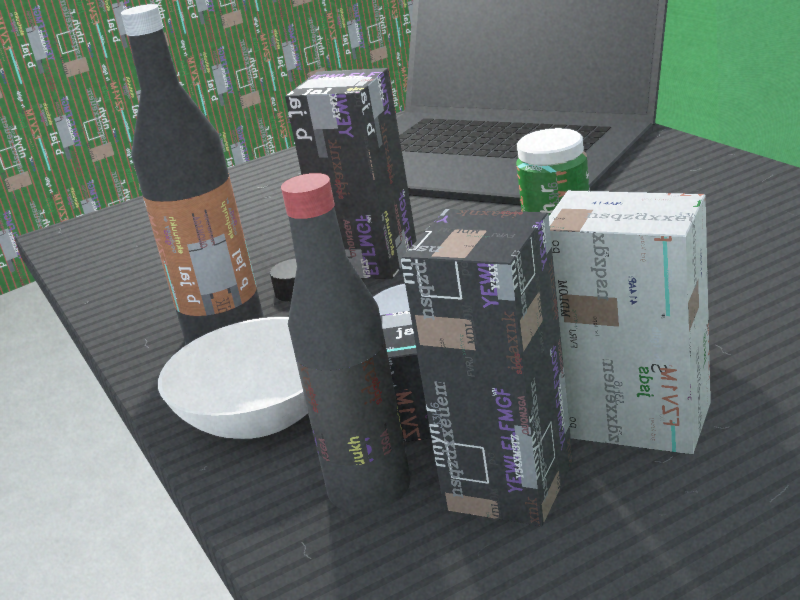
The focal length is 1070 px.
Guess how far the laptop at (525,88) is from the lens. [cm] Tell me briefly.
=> The laptop at (525,88) sits 135.7 cm from the camera.
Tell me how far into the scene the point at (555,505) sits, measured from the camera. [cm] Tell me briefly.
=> The z-distance from the camera to the point at (555,505) is 70.5 cm.
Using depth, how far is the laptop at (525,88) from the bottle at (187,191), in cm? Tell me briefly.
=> The 3D distance between the laptop at (525,88) and the bottle at (187,191) comes to 60.4 cm.
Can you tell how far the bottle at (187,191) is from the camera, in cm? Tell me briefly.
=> Measured from the camera, the bottle at (187,191) is 88.8 cm away.
